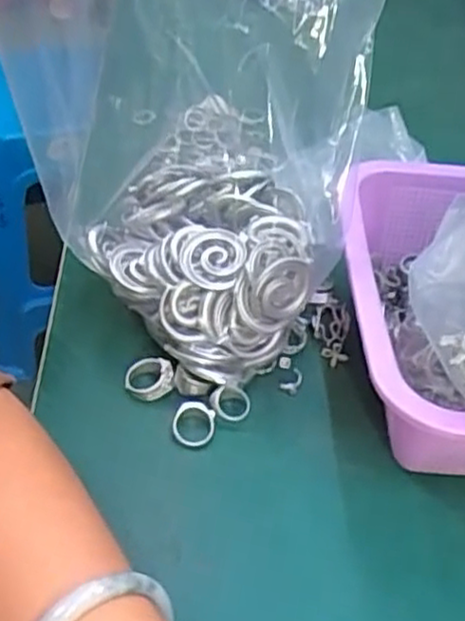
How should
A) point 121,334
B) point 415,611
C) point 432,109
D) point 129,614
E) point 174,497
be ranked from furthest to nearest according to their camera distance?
point 432,109 > point 121,334 > point 174,497 > point 415,611 > point 129,614

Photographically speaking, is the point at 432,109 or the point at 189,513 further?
the point at 432,109

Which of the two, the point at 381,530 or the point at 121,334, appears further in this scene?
the point at 121,334

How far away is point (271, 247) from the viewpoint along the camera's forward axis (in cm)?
41.1

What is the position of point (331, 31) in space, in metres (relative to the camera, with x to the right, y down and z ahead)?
(0.047, -0.132, 0.349)

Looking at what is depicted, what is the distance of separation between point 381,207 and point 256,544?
24.0cm

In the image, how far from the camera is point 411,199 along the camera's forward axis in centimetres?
48.5

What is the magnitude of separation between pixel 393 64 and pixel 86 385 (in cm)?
45.2

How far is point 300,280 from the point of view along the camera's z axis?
1.309 ft

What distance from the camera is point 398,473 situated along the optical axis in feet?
1.31

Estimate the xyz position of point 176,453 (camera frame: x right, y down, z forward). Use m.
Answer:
(-0.031, 0.079, 0.393)

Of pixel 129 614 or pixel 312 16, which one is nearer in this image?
pixel 129 614

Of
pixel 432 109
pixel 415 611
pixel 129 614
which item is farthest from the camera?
pixel 432 109

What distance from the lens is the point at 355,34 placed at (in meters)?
0.36

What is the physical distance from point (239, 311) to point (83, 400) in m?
0.11

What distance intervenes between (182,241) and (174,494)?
0.14 metres

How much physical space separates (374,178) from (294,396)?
15.7cm

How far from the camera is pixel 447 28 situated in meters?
0.81

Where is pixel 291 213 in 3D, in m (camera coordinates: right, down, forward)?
(0.036, -0.059, 0.443)

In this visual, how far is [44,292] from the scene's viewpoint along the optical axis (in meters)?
1.19

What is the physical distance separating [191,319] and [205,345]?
0.02m

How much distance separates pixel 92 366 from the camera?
1.410 feet

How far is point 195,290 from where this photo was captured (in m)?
0.40
